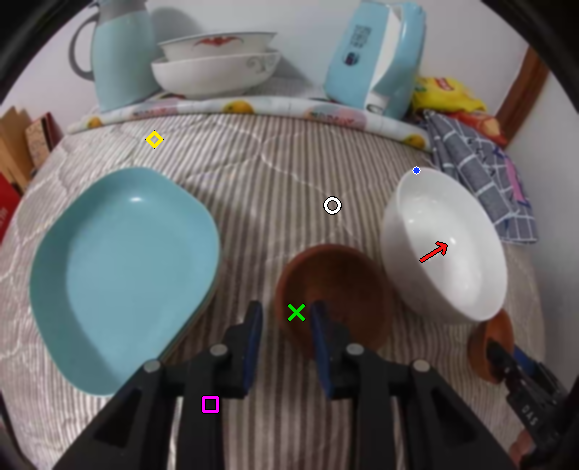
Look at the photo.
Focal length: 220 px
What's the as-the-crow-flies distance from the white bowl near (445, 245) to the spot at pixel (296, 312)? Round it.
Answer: 15 centimeters
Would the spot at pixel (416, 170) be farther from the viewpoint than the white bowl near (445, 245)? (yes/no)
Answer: no
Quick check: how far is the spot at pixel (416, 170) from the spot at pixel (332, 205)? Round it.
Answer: 8 centimeters
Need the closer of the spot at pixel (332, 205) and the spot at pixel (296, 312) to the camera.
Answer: the spot at pixel (296, 312)
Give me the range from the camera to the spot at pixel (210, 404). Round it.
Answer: 5 centimeters
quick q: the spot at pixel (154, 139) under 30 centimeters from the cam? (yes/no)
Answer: yes
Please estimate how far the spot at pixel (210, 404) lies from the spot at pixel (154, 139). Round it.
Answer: 27 centimeters
